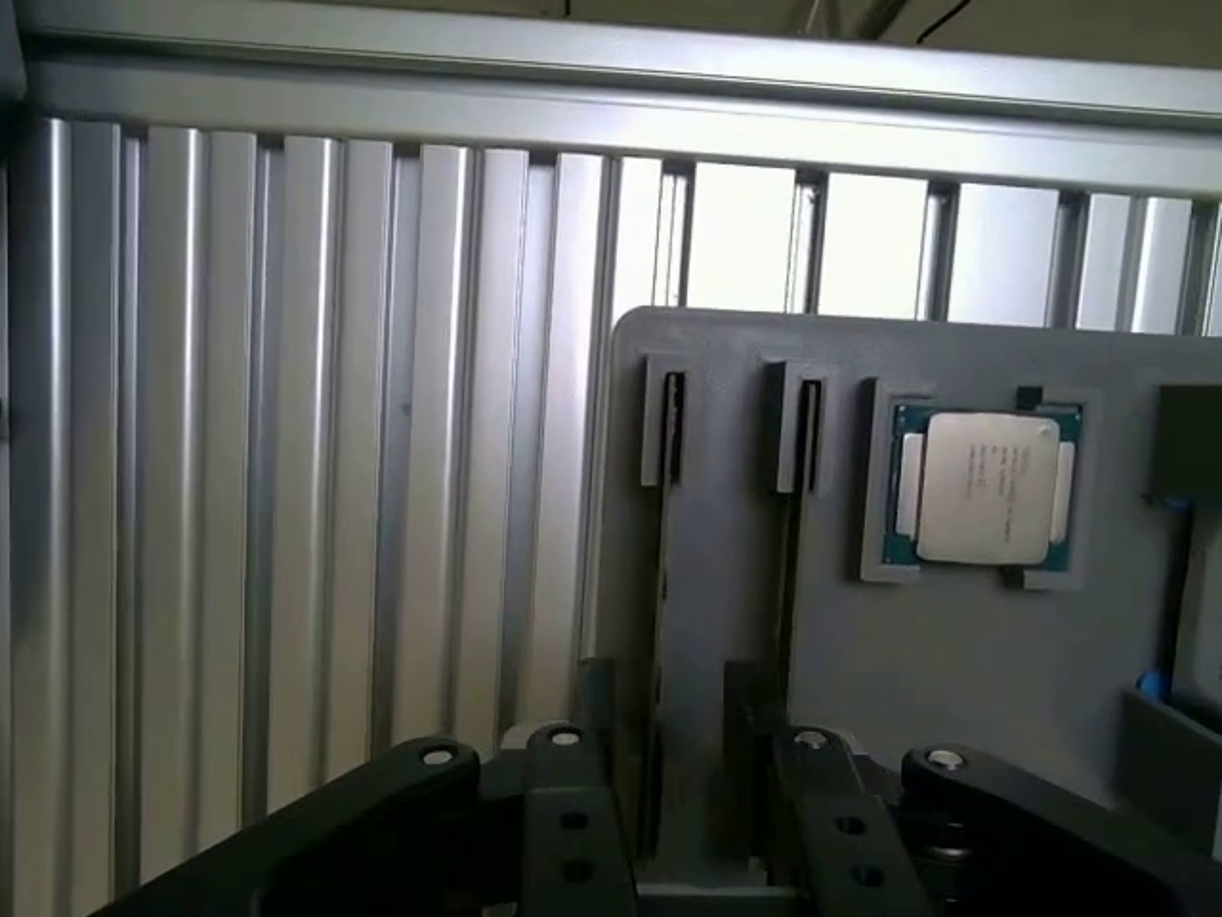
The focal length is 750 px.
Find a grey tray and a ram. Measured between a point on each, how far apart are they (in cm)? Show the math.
Grey tray: at (953, 669), depth ≈ 22.5 cm
Ram: at (659, 633), depth ≈ 21.8 cm
Gap in the image plane ≈ 9.0 cm
Depth gap = 22.5 - 21.8 = 0.7 cm
Total distance = √(gap in the image plane² + depth gap²) = √(9.0² + 0.7²) = 9.0 cm
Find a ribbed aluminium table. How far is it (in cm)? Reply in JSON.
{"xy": [287, 476], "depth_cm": 22.8}
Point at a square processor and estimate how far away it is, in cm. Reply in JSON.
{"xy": [982, 490], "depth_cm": 20.7}
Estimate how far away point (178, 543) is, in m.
0.229
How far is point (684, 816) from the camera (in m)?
0.228
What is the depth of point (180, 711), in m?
0.233
